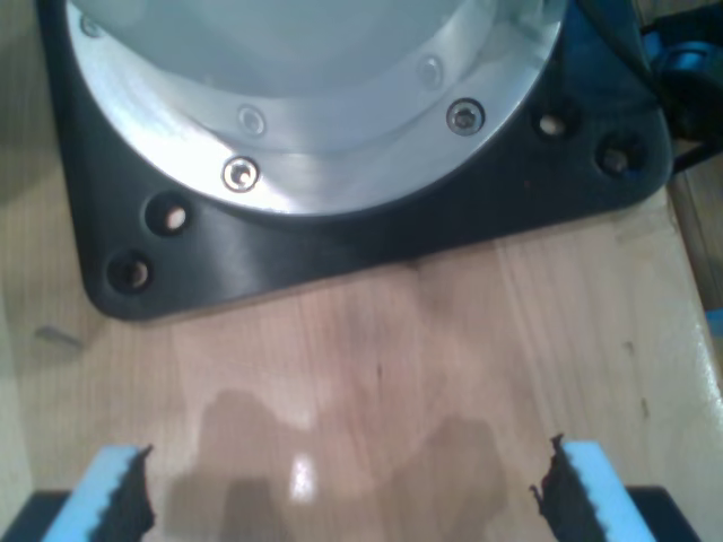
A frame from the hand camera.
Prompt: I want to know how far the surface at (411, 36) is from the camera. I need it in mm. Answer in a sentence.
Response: The depth at the surface at (411, 36) is 97 mm.

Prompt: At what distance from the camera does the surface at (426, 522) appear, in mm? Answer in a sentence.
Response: The distance from the camera to the surface at (426, 522) is 166 mm.

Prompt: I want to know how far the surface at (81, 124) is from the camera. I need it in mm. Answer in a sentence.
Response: The surface at (81, 124) sits 180 mm from the camera.

